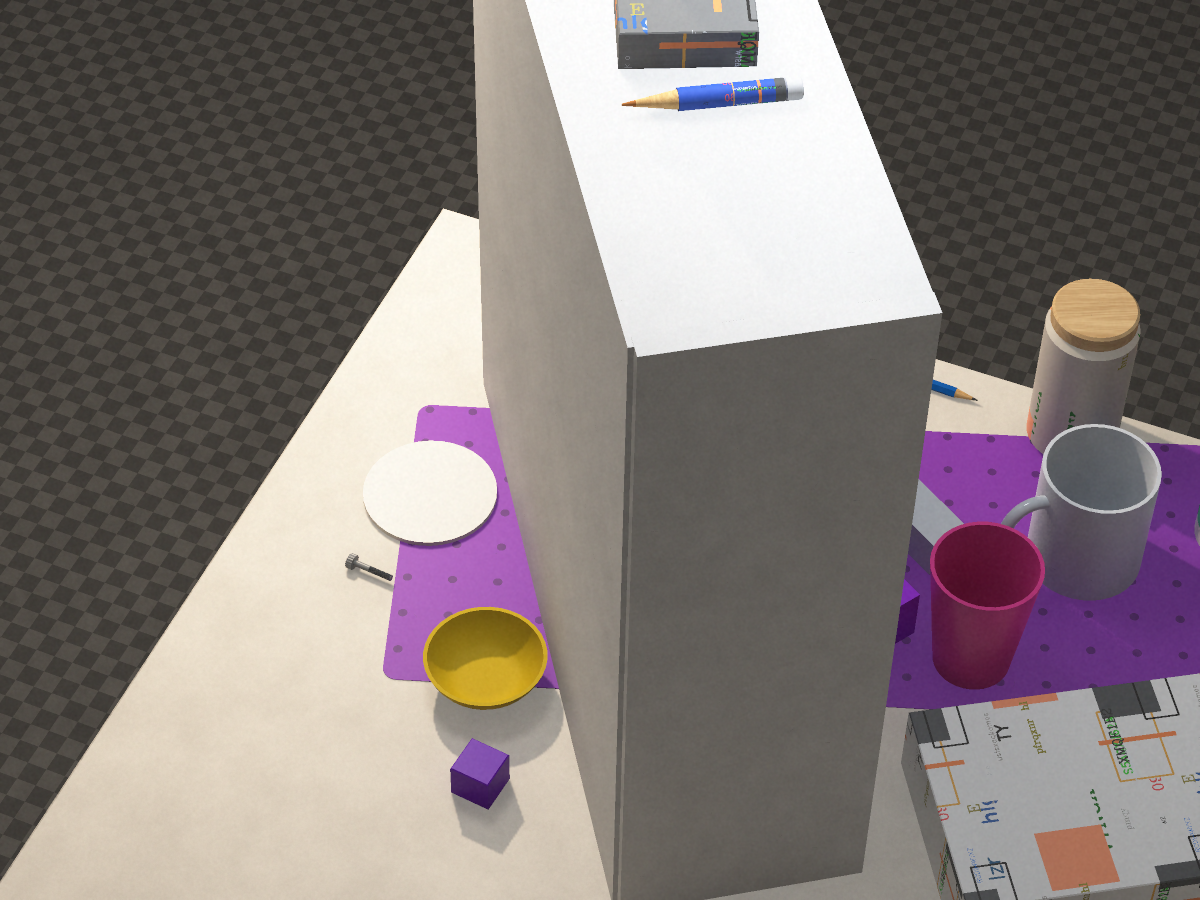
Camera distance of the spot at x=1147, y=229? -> ~3.35 meters
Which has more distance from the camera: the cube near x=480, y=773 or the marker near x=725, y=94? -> the cube
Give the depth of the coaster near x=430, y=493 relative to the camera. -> ~2.24 meters
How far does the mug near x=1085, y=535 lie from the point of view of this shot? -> ~2.13 meters
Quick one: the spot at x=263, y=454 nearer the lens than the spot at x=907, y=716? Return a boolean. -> false
